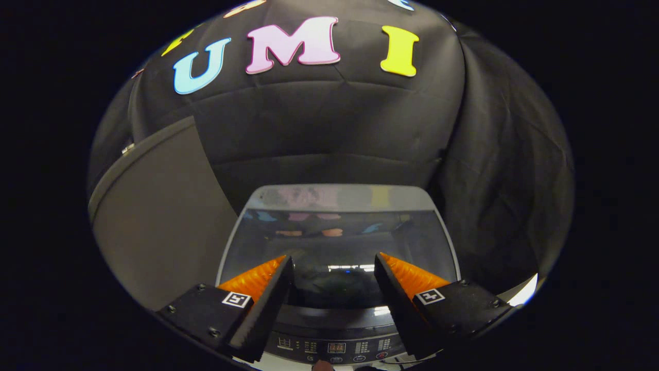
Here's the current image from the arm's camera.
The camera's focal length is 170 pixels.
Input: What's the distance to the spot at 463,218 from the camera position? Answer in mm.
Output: It's roughly 610mm from the lens.
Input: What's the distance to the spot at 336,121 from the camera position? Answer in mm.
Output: It's roughly 603mm from the lens.
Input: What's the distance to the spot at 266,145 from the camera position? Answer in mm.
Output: It's roughly 645mm from the lens.
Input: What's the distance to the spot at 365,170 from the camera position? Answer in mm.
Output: It's roughly 775mm from the lens.
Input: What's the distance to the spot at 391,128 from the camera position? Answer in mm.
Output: It's roughly 630mm from the lens.
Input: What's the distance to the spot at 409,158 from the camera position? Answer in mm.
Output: It's roughly 744mm from the lens.
